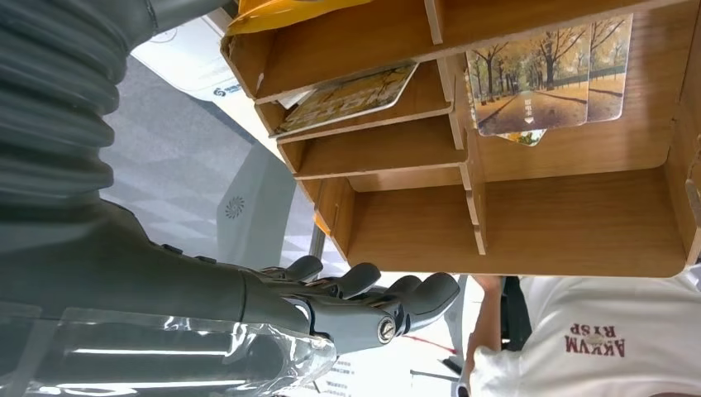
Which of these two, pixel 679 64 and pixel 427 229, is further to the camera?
pixel 427 229

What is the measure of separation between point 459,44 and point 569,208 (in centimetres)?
12.0

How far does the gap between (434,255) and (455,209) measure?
0.03 metres

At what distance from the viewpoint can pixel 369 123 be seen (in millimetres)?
160

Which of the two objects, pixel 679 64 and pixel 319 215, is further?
pixel 319 215

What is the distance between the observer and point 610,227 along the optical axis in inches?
7.04

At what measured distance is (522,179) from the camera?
0.21 meters

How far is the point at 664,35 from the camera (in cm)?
14.0

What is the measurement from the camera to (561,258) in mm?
183

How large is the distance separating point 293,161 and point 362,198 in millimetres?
75

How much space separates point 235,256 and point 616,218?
3.971ft

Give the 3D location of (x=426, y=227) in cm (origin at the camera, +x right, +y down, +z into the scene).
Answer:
(4.8, 1.6, 22.5)

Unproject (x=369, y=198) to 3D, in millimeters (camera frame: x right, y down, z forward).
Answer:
(14, -3, 255)

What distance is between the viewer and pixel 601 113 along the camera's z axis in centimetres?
16.4

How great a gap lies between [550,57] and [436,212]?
105 millimetres

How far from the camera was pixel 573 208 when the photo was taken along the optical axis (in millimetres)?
190

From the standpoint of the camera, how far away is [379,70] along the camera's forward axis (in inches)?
5.54

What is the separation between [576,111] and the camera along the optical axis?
167 mm

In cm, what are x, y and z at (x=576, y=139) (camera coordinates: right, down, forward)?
(11.6, -3.3, 18.1)

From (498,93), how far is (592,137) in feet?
0.18
